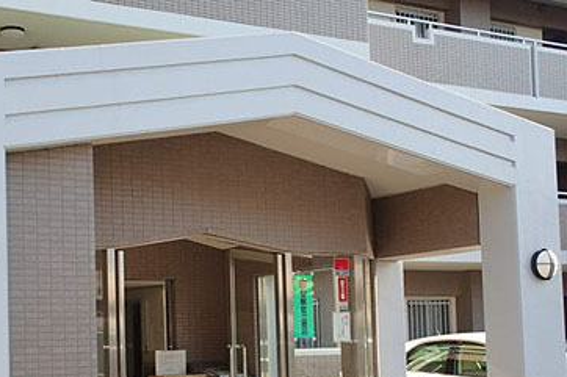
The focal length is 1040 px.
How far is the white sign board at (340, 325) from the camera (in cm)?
1016.7
